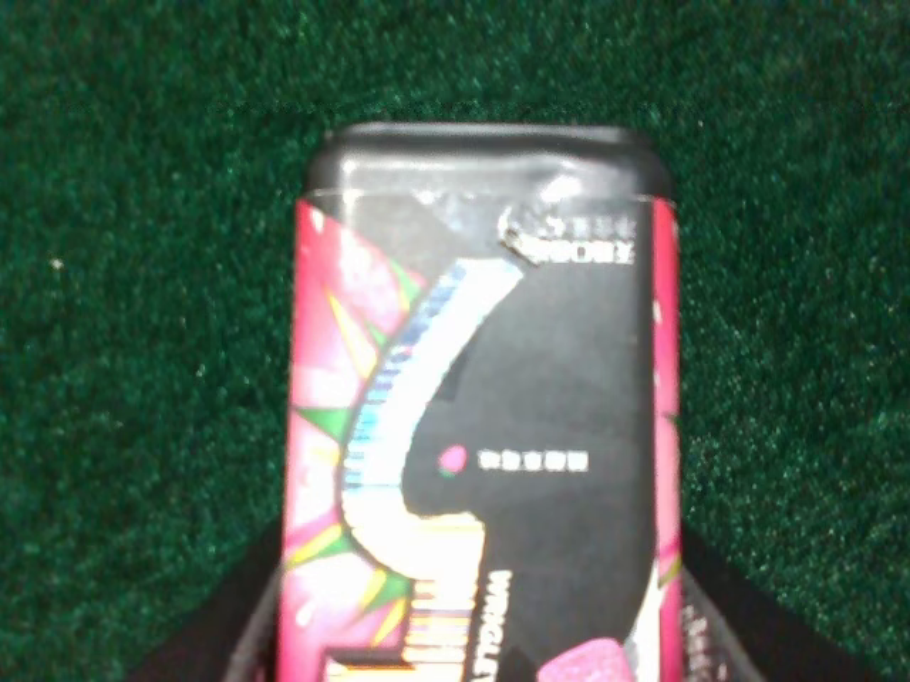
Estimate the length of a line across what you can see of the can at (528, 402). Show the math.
Physical span ≈ 3.8 cm
Edge pixels: (290, 402), (677, 402)
Apparent span = 677 − 290 = 387 px
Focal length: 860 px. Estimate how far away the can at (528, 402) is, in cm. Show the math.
Depth = focal length × physical span / apparent span = 860 × 3.8 / 387 = 8.4 cm
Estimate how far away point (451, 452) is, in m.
0.082
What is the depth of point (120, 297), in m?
0.130
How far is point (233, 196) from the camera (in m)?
0.132
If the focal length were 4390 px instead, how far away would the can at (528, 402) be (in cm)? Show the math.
Depth = focal length × physical span / apparent span = 4390 × 3.8 / 387 = 43.1 cm
